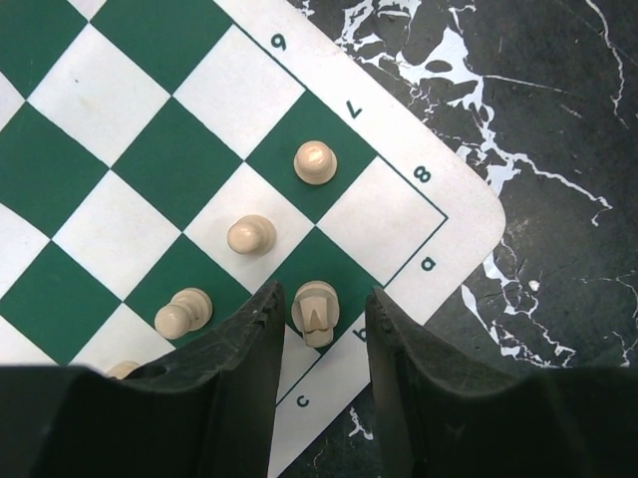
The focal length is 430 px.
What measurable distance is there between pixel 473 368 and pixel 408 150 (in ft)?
0.35

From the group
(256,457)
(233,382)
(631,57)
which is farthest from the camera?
(631,57)

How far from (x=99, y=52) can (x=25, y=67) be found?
29 mm

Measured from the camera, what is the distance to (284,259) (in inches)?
6.68

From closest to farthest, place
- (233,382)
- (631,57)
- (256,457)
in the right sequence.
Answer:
(233,382)
(256,457)
(631,57)

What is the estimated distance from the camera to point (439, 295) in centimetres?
17.0

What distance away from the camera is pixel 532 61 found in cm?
16.5

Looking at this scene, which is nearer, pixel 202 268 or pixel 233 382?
pixel 233 382

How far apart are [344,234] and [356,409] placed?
72 millimetres

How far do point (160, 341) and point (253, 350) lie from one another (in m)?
0.10

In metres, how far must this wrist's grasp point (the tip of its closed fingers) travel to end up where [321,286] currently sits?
0.01

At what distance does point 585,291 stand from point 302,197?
0.12 metres

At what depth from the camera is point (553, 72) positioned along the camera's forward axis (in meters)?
0.17

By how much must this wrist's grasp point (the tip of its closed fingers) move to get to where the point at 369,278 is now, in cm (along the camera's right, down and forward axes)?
(1.8, -0.4, 2.1)

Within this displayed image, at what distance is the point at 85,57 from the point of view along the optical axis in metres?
0.17

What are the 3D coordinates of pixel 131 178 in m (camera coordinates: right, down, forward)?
(-0.072, -0.023, 0.168)

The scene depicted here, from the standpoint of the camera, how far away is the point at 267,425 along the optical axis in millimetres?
110

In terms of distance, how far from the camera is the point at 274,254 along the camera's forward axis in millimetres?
170

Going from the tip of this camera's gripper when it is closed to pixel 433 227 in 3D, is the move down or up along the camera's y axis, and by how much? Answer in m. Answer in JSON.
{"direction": "up", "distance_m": 0.024}

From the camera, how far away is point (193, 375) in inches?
2.88

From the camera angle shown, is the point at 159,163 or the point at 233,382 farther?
the point at 159,163

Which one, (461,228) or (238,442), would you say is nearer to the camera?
(238,442)

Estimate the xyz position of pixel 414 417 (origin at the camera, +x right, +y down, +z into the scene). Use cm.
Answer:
(1.4, 2.7, 6.4)

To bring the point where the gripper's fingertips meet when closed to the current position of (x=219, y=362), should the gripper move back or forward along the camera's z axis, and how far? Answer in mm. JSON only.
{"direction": "back", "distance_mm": 68}

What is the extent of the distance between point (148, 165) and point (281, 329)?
0.08m

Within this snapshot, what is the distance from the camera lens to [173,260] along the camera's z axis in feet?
0.56

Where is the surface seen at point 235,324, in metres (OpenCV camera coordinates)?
(-0.020, 0.021, 0.104)
